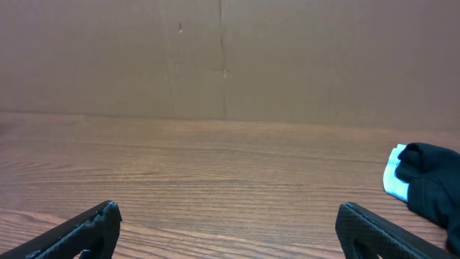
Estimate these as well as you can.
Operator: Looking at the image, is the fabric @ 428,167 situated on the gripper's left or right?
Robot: right
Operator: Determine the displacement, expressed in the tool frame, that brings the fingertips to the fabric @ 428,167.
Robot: 0.332 metres to the right; 0.147 metres down; 0.252 metres forward
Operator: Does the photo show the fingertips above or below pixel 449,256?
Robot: above
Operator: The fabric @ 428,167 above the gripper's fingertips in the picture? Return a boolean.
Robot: true
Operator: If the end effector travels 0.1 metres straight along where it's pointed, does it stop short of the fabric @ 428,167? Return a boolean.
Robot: true
